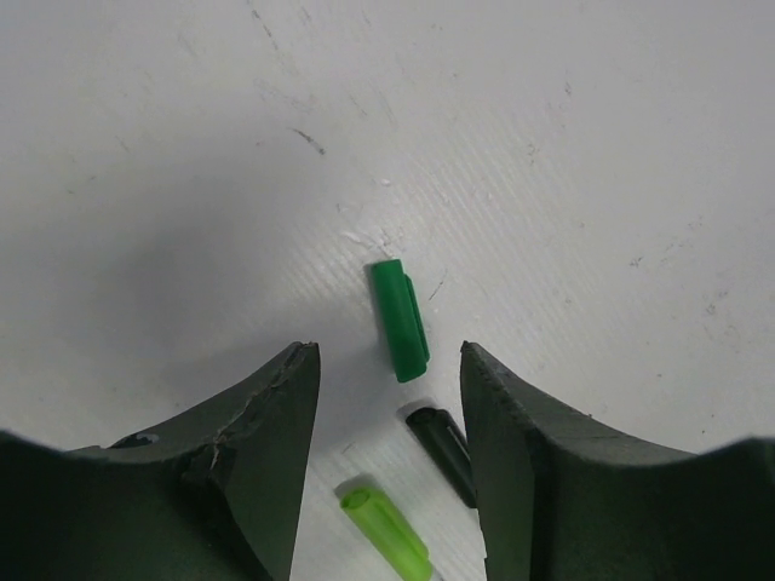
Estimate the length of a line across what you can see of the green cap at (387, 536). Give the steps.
Actual size ≈ 1.3 cm
Edge pixels: (376, 547), (406, 521)
Apparent size = √((406 − 376)² + (547 − 521)²) = 40 px
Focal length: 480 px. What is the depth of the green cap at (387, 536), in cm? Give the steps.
Distance from the camera = focal length × actual size ÷ apparent size = 480 × 1.3 ÷ 40 = 15.6 cm
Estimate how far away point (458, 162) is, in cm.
17.1
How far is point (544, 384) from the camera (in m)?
0.184
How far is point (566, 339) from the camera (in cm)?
18.6
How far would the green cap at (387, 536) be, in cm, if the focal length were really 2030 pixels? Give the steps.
Distance from the camera = focal length × actual size ÷ apparent size = 2030 × 1.3 ÷ 40 = 66.0 cm
